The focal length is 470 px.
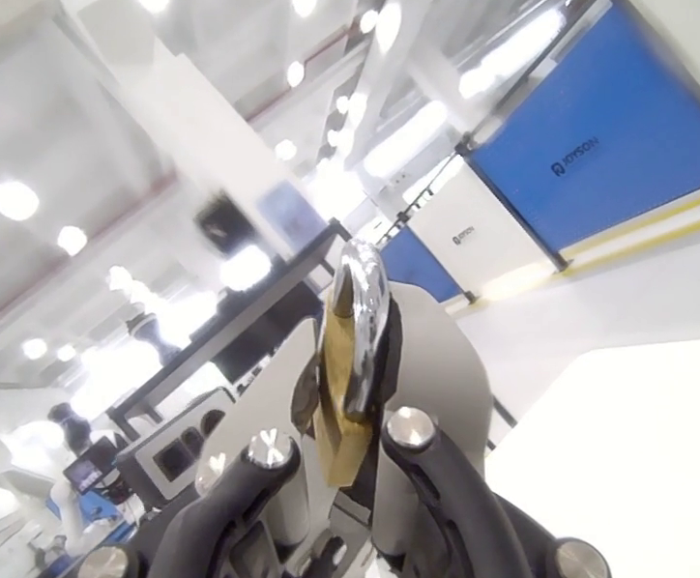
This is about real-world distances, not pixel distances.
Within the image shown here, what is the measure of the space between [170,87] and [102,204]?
226.6 centimetres

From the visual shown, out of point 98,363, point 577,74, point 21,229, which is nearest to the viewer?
point 577,74

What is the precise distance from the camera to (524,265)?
357.3 cm

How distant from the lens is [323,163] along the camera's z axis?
21.217ft

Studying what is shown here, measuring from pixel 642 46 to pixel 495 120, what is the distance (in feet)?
3.430

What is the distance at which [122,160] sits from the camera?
4.796 m

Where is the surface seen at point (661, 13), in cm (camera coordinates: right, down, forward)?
(126.6, -112.3, 188.0)

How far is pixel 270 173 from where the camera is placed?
144.24 inches

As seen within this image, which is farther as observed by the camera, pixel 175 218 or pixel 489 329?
pixel 175 218

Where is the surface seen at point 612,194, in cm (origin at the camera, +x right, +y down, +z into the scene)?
(152.9, -54.5, 268.8)

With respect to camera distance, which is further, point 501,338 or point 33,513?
point 33,513

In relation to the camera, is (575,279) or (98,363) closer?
(575,279)

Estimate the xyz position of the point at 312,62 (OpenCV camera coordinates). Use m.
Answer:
(-0.400, -2.507, 5.384)

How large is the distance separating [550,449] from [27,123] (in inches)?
176.13

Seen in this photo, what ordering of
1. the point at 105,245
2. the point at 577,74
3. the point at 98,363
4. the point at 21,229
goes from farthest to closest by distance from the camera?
the point at 98,363 > the point at 105,245 > the point at 21,229 > the point at 577,74

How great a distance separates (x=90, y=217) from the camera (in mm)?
5162

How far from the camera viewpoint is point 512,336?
10.301ft

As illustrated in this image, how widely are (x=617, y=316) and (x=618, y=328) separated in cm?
11.1

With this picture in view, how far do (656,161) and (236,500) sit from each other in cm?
284.5

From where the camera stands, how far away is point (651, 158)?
92.57 inches

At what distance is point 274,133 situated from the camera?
5783 millimetres

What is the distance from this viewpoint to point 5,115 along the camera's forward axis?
11.636ft

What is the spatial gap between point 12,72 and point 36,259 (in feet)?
7.788
